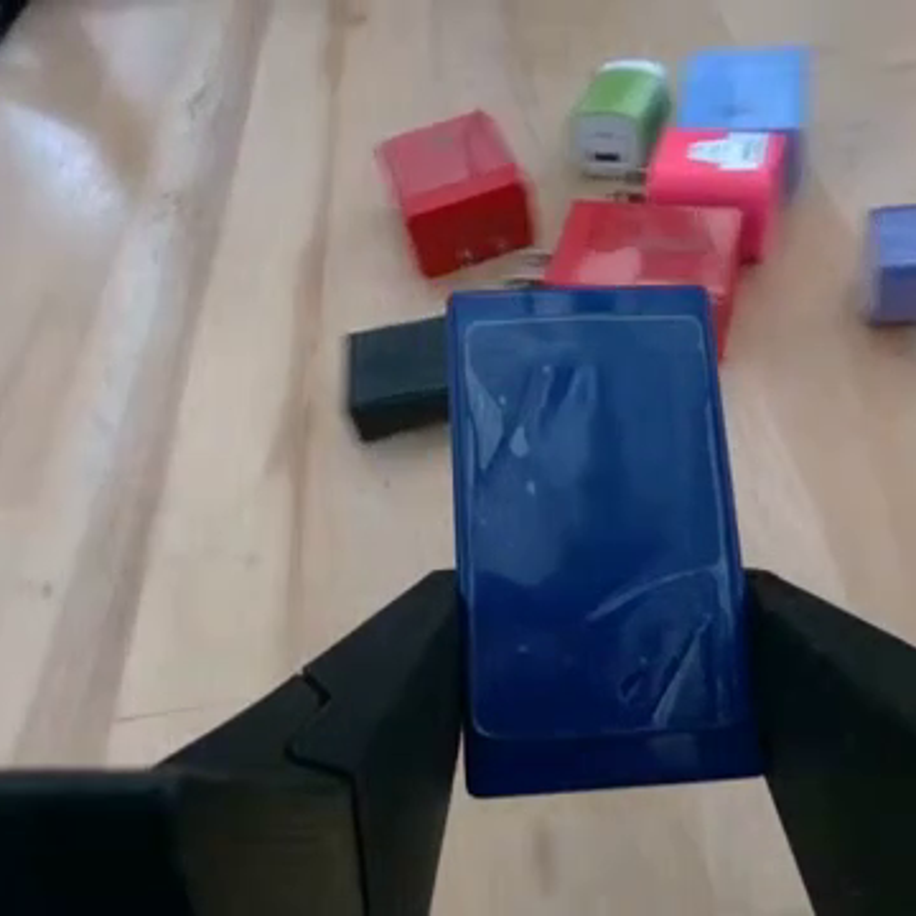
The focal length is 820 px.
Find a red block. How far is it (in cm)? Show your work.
Location: (454, 176)
Edges: (403, 210), (519, 171)
Apparent span = sqrt((519 - 403)^2 + (210 - 171)^2) = 122 px
Actual span: about 4.2 cm
Distance from the camera = focal length * actual span / apparent span = 820 * 4.2 / 122 = 28.2 cm
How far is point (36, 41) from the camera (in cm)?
50.1
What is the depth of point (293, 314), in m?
0.295
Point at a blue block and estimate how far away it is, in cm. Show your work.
Location: (601, 583)
Edges: (590, 289), (614, 784)
Apparent span = sqrt((614 - 590)^2 + (784 - 289)^2) = 496 px
Actual span: about 5.8 cm
Distance from the camera = focal length * actual span / apparent span = 820 * 5.8 / 496 = 9.6 cm
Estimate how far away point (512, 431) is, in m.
0.097
